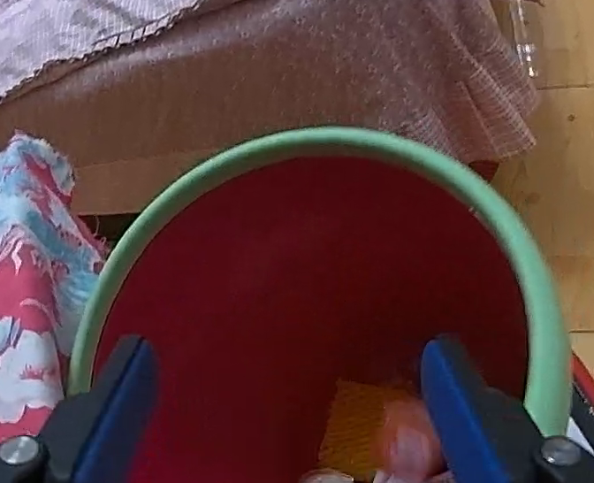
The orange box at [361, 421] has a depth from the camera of forty-one centimetres.
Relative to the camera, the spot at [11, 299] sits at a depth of twenty-seven centimetres.
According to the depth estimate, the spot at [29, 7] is eighty-five centimetres from the camera.
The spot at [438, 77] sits fifty-eight centimetres from the camera.
